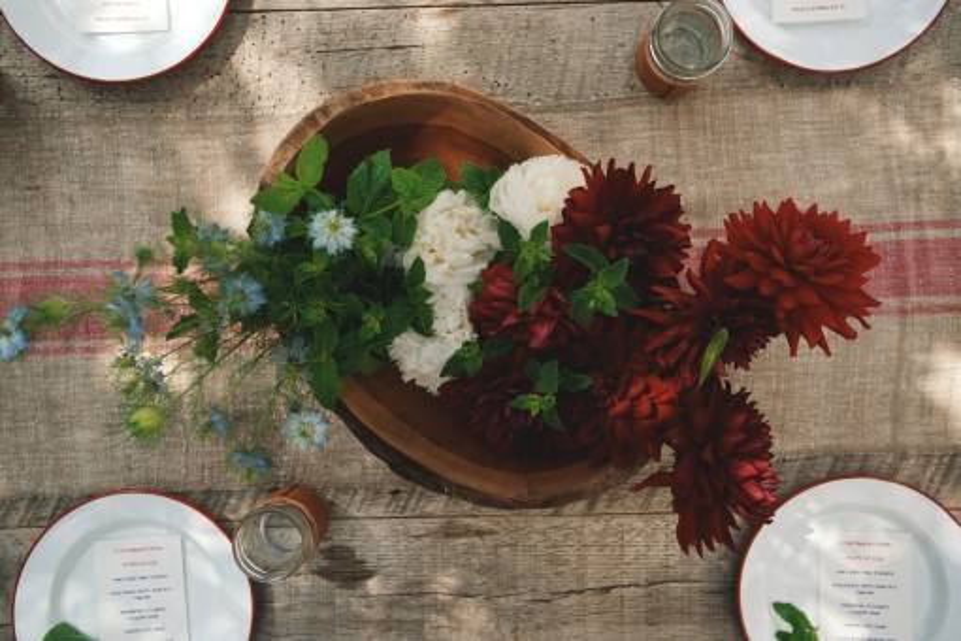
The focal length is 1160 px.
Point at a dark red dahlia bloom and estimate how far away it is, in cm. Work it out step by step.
Location: (718, 466)
Endpoints: (713, 549), (724, 385)
Size in pixels = √((724 − 713)² + (549 − 385)²) = 164 px
Actual size ≈ 13.2 cm
Depth = focal length × actual size ÷ size in pixels = 1160 × 13.2 ÷ 164 = 93.4 cm
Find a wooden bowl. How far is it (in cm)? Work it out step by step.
Location: (385, 394)
Endpoints: (396, 82), (487, 504)
Size in pixels = √((487 − 396)² + (504 − 82)²) = 432 px
Actual size ≈ 41.2 cm
Depth = focal length × actual size ÷ size in pixels = 1160 × 41.2 ÷ 432 = 110.6 cm
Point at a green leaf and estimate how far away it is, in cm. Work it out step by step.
Location: (370, 185)
Endpoints: (355, 215), (385, 149)
Size in pixels = √((385 − 355)² + (215 − 149)²) = 72 px
Actual size ≈ 6.3 cm
Depth = focal length × actual size ÷ size in pixels = 1160 × 6.3 ÷ 72 = 101.5 cm
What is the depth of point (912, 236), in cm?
133.0
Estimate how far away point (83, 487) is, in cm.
131.4
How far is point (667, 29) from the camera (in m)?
1.307
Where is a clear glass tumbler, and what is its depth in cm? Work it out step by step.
Location: (279, 534)
Endpoints: (244, 572), (315, 494)
Size in pixels = √((315 − 244)² + (572 − 494)²) = 105 px
Actual size ≈ 11.3 cm
Depth = focal length × actual size ÷ size in pixels = 1160 × 11.3 ÷ 105 = 124.8 cm
